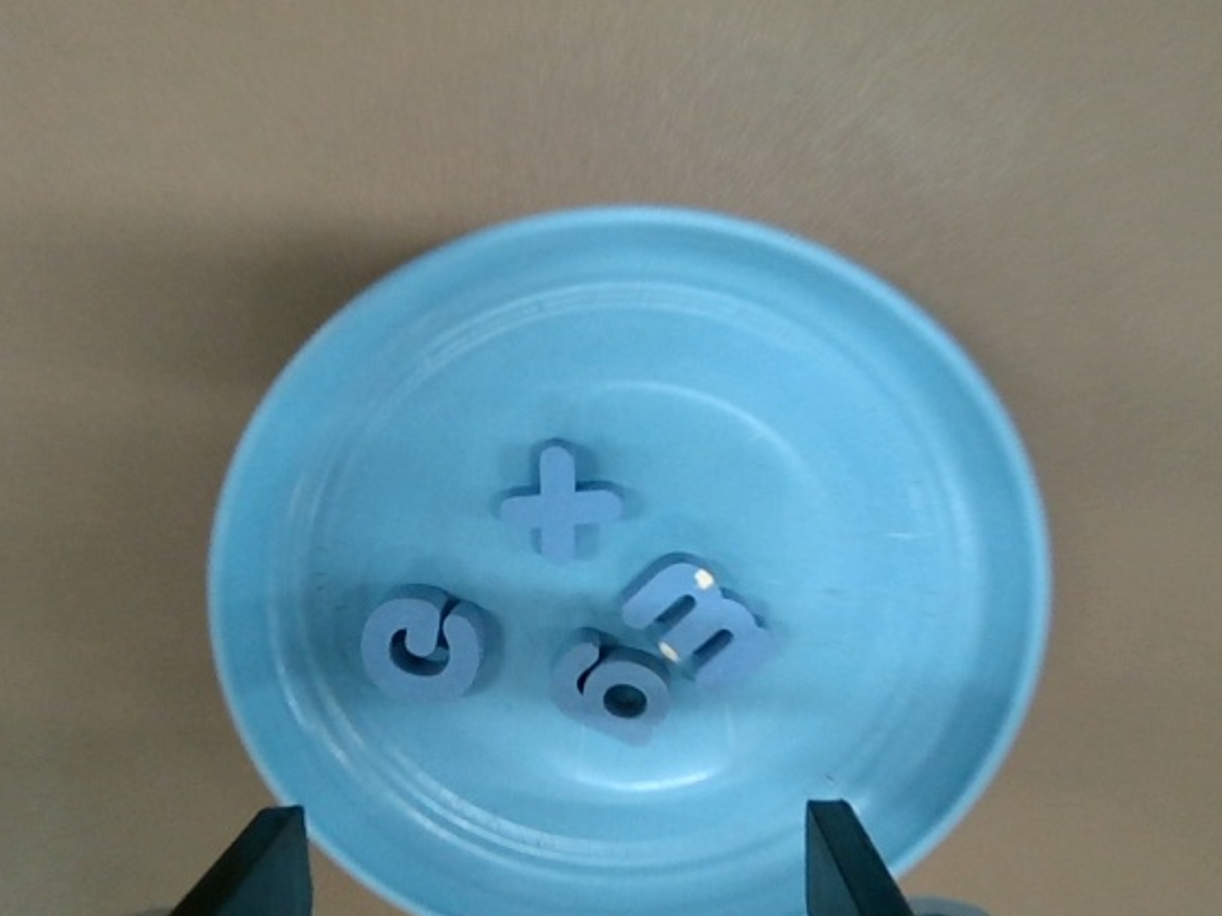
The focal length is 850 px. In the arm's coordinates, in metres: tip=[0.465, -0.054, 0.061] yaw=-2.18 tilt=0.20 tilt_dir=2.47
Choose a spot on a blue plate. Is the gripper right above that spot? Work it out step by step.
Blue plate: pixel (774, 431)
Where the gripper would land: (571, 670)
Offset right in the picture ≈ 0.051 m
Offset up in the picture ≈ 0.061 m
Picture right, in the arm's axes = (cos(yaw), sin(yaw)) = (cos(-2.18), sin(-2.18)) = (-0.572, -0.820)
Picture up, in the arm's axes = (-sin(yaw), cos(yaw)) = (0.820, -0.572)
Move = offset right × picture right + offset up × picture up = 0.051 × (-0.572, -0.820) + 0.061 × (0.820, -0.572) = (0.021, -0.077) m
Target = tip + move = (0.465, -0.054) + (0.021, -0.077) = (0.486, -0.131) m
Length of the move = √(0.021² + (-0.077)²) = 0.080 m
Lined up (within 0.02 m)? 0.080 ≥ 0.02, so no
